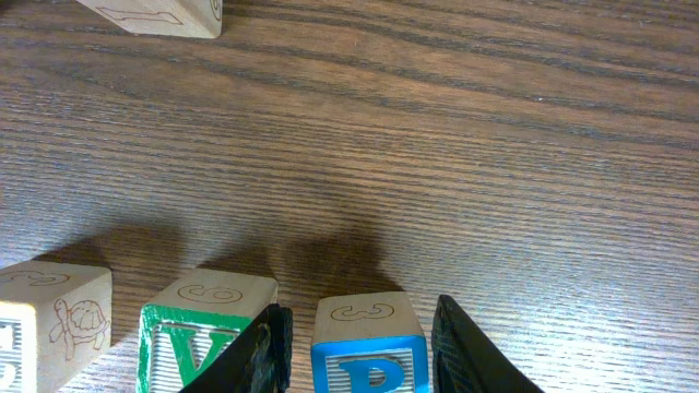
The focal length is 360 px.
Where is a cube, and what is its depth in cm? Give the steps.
Position in the image: (369, 344)
Endpoints: (312, 342), (425, 342)
Size in pixels = 425 − 312 = 113 px
Real size ≈ 2.9 cm
Depth = focal length × real size / size in pixels = 360 × 2.9 / 113 = 9.2 cm
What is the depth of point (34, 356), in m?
0.091
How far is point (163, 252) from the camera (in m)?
0.119
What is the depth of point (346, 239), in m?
0.119
